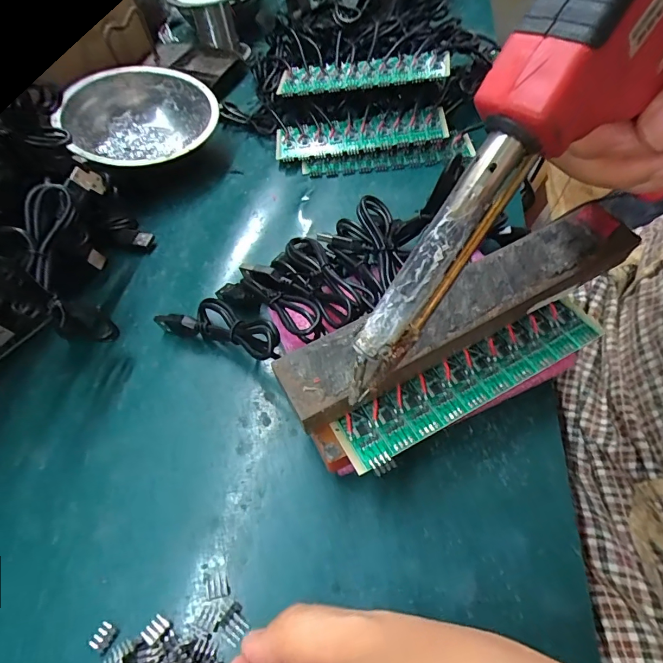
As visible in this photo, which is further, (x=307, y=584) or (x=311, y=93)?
(x=311, y=93)

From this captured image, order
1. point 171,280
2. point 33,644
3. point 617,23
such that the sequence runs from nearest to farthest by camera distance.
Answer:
point 617,23, point 33,644, point 171,280

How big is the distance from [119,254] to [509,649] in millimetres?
323

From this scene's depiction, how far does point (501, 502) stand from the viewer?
0.197 metres

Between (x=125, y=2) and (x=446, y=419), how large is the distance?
1.727ft

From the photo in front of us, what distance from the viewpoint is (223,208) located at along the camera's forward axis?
33.9 centimetres

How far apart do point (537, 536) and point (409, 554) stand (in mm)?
56

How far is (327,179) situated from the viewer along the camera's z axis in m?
0.350

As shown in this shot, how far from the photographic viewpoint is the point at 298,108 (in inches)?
15.08

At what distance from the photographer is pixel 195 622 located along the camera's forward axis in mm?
177

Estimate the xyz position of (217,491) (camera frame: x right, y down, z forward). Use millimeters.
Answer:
(-55, 78, 210)

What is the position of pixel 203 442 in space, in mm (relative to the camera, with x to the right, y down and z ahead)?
(-67, 59, 226)

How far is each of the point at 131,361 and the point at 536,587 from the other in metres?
0.240

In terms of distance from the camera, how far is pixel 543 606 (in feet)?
0.566

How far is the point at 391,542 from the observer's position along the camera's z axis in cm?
19.1

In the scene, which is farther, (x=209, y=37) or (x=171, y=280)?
(x=209, y=37)

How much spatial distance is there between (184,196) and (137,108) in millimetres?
124

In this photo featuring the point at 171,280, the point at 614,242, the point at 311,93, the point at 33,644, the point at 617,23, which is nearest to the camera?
the point at 617,23

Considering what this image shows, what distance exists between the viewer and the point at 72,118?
0.361 metres

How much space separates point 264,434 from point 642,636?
0.237 metres

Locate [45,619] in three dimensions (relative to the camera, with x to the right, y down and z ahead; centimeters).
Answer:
(-12.1, 12.2, 18.1)

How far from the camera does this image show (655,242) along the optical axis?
1.011 ft
